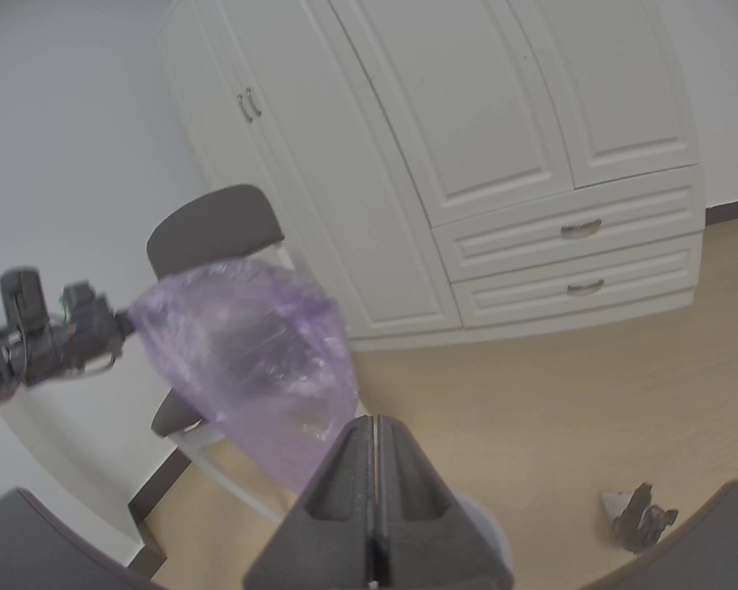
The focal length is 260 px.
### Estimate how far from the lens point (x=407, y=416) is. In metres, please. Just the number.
0.73

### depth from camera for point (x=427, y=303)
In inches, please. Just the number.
34

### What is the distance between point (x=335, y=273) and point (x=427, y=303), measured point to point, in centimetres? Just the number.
35

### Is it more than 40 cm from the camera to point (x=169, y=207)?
yep

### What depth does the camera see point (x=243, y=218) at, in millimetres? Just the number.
643

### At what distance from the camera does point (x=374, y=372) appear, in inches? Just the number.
39

